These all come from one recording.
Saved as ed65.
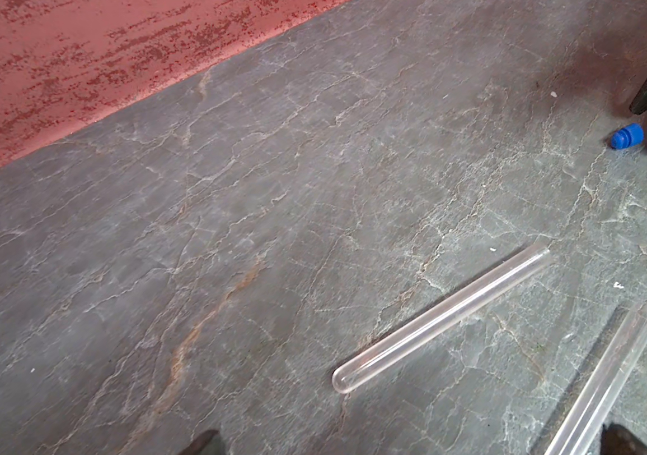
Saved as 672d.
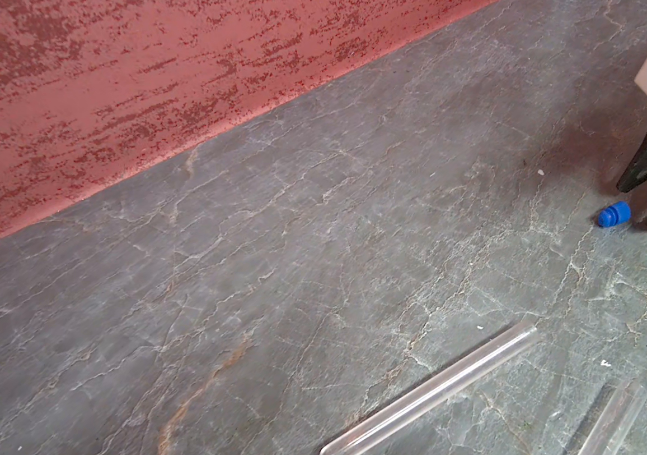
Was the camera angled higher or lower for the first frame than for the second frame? lower
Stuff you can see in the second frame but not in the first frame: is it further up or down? up
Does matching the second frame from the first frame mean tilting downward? no
